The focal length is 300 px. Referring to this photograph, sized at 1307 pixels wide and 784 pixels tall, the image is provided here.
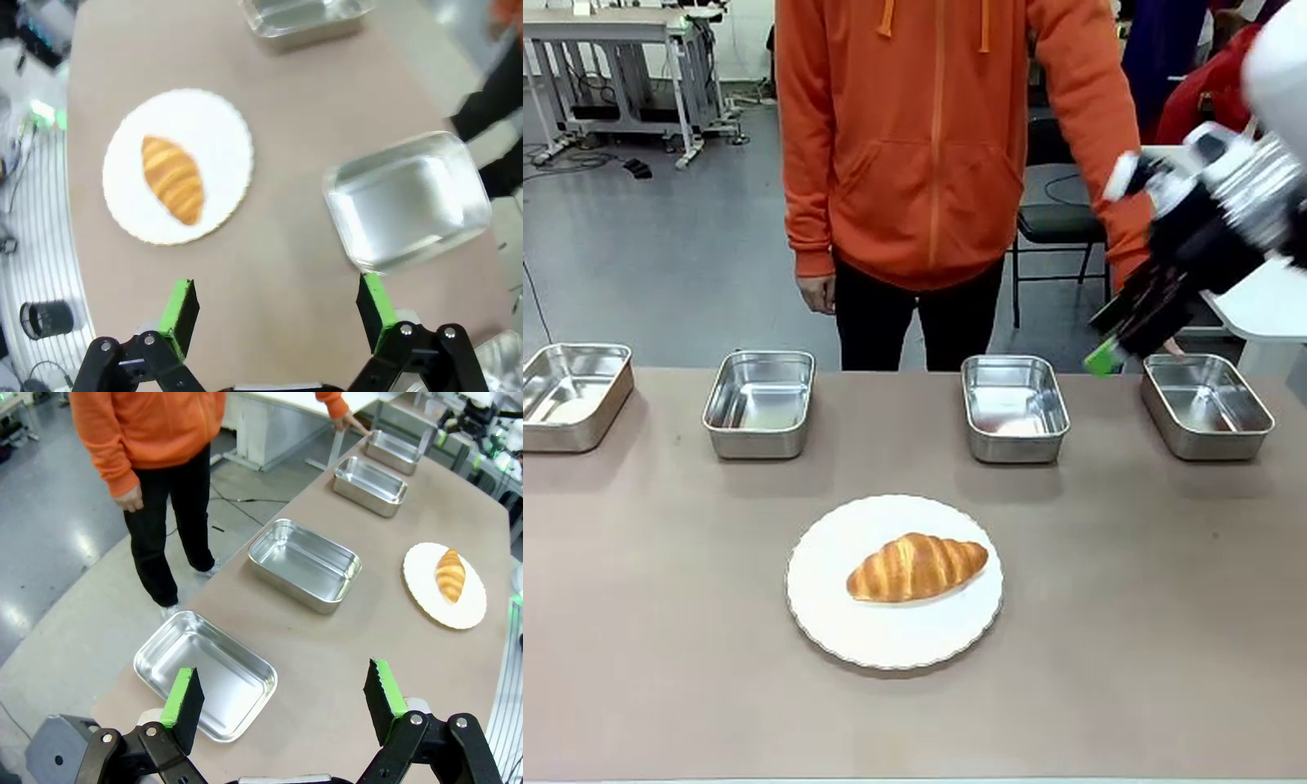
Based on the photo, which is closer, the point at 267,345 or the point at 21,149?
the point at 267,345

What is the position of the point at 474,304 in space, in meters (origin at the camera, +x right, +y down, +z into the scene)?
(0.285, 0.138, 0.303)

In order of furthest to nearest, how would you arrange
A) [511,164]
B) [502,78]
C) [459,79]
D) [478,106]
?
[459,79] > [478,106] > [511,164] > [502,78]

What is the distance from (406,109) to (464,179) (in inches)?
5.22

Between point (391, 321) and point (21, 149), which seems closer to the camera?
point (391, 321)

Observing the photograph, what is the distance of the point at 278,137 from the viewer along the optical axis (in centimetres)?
38.9

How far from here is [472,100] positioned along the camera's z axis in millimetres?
828

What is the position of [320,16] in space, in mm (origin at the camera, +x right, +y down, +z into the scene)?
(101, -318, 429)

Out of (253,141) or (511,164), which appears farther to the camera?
(511,164)

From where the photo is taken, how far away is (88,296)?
37.6 centimetres

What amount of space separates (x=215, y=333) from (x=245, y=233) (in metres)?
0.132

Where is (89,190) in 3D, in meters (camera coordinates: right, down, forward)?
(-0.273, -0.018, 0.412)

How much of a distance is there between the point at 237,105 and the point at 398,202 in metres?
0.258

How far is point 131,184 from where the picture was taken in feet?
1.291

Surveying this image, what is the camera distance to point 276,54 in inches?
16.55

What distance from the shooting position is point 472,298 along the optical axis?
306 millimetres

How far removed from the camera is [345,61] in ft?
1.326

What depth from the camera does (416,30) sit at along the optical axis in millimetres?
1438

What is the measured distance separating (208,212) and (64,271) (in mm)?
435

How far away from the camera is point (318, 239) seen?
353mm

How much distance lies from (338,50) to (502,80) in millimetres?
643

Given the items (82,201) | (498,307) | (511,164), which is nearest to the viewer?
(498,307)

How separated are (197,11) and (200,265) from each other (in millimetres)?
455
